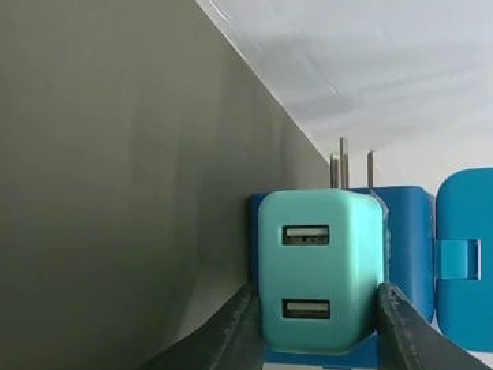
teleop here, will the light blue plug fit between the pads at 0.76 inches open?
no
